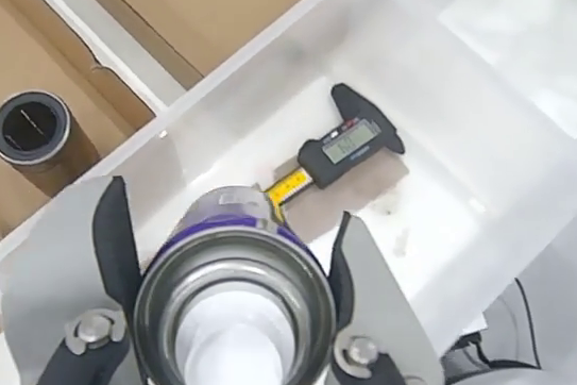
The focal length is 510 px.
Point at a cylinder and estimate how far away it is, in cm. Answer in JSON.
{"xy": [36, 134], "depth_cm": 33.3}
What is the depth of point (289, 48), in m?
0.33
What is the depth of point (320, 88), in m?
0.40
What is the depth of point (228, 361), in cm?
9.8
